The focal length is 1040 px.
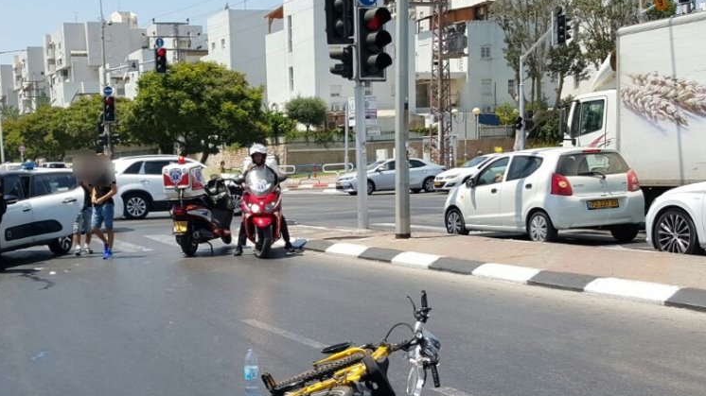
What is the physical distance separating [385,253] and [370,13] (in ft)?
14.4

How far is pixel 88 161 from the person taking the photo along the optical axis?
57.9 ft

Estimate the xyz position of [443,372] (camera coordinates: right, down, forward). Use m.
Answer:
(0.66, 1.29, 7.70)

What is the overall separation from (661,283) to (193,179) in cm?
851

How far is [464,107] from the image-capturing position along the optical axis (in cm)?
8083

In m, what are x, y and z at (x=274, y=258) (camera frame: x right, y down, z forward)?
(-1.25, 0.97, 16.70)

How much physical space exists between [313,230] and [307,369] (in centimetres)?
1330

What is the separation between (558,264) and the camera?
1366cm

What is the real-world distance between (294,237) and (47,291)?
7.18 meters

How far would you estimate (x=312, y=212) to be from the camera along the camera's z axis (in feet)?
98.1

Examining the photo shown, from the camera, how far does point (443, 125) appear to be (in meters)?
54.0

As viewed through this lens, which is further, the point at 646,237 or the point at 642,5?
the point at 642,5

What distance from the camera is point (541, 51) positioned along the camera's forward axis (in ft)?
215

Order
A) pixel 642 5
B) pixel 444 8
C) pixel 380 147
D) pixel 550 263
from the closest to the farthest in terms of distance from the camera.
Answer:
pixel 550 263
pixel 642 5
pixel 444 8
pixel 380 147

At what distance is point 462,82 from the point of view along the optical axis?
8069cm

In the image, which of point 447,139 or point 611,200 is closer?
point 611,200

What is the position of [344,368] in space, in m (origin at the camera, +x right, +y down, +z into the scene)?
(-0.05, 1.01, 6.19)

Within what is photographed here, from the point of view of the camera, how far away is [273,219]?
54.2 ft

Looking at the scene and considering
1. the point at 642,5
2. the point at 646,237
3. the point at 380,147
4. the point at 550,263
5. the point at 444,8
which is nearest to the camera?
the point at 550,263

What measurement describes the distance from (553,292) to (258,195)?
5921 mm

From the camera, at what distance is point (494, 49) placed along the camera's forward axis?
8130 centimetres

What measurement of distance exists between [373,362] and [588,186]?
1119 centimetres

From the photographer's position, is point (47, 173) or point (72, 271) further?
point (47, 173)
